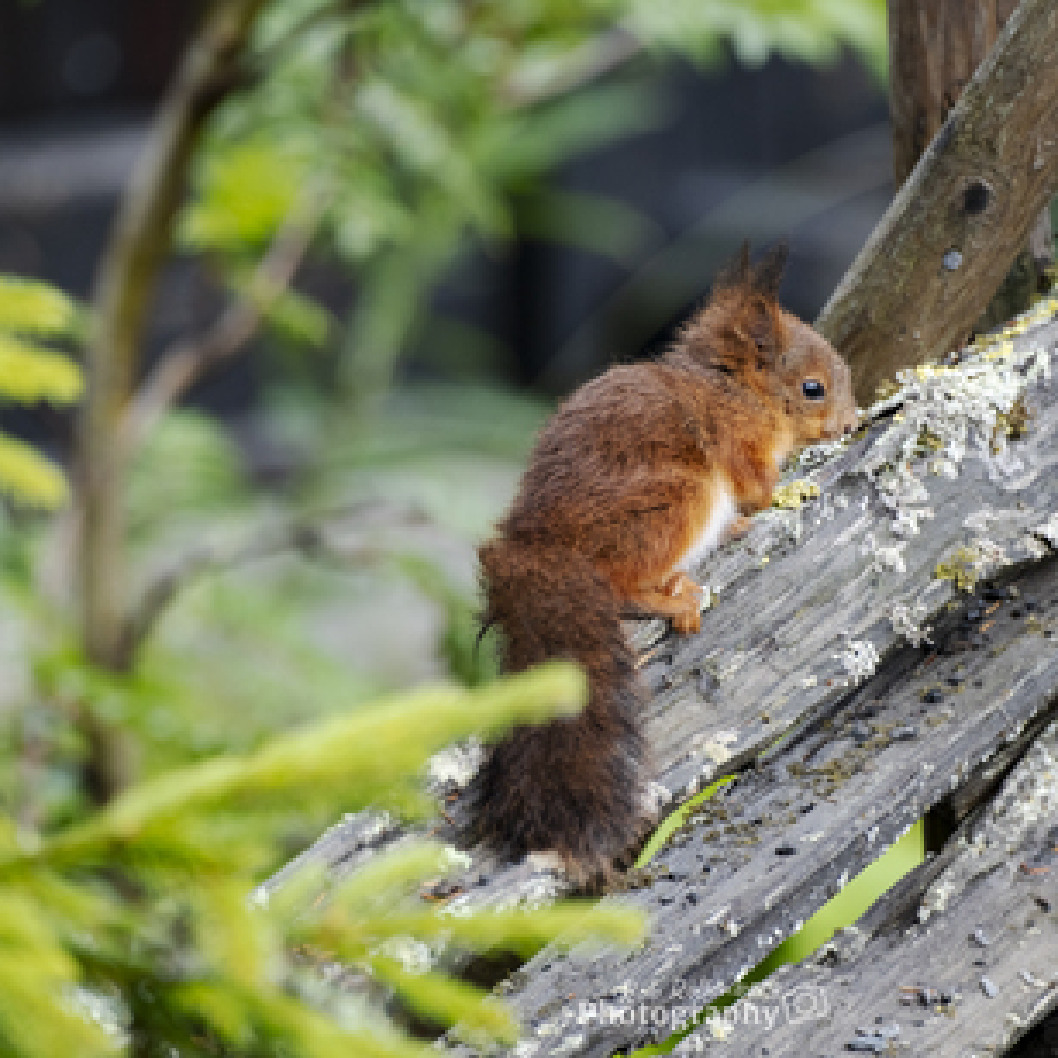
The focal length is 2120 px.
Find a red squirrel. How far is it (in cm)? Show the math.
Position in the image: (635, 549)
Edges: (511, 852), (780, 246)
Apparent size = sqrt((780 - 511)**2 + (852 - 246)**2) = 663 px
Physical size ~ 27.5 cm
Distance = focal length * physical size / apparent size = 2120 * 27.5 / 663 = 87.9 cm
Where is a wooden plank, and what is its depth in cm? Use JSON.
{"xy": [925, 515], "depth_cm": 84.3}
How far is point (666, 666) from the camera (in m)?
0.81
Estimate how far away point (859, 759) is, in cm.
82.5
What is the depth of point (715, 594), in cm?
82.5
